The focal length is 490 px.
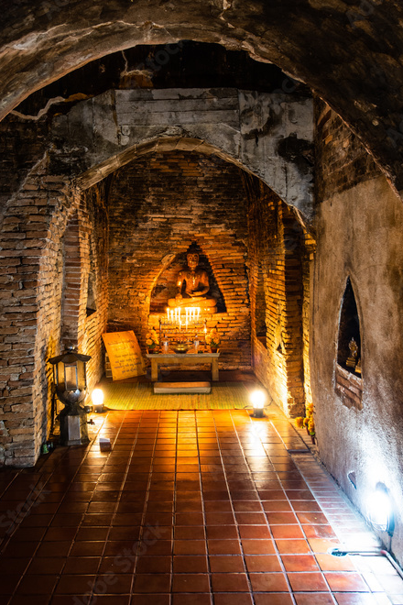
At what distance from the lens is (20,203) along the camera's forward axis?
5.72m

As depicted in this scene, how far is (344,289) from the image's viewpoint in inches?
200

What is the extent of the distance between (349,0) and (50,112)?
4.48 meters

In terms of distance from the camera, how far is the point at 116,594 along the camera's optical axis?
3.79 m

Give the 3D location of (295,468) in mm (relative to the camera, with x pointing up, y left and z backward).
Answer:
(-1941, -1097, -5914)

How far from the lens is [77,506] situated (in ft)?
16.6

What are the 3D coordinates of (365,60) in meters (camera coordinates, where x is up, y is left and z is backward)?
(1.37, -0.93, -2.72)

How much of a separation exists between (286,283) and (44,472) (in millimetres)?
4096

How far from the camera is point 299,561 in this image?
4.18 meters

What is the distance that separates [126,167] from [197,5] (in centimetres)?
786

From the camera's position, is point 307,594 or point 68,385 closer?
point 307,594

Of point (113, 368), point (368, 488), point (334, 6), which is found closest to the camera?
point (334, 6)

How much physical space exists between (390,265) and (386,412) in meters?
1.23

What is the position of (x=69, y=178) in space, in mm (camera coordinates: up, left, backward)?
(1557, 1656, -5956)

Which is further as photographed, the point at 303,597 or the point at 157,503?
the point at 157,503

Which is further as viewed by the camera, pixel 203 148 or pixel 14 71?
pixel 203 148

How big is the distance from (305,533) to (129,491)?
1885 millimetres

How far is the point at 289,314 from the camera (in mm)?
7336

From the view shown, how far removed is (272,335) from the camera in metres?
8.47

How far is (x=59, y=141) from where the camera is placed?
5972mm

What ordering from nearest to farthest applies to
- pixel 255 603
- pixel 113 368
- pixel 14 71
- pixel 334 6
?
pixel 334 6 → pixel 14 71 → pixel 255 603 → pixel 113 368

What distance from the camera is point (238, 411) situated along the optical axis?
26.5 feet

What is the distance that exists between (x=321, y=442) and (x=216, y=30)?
15.7 feet
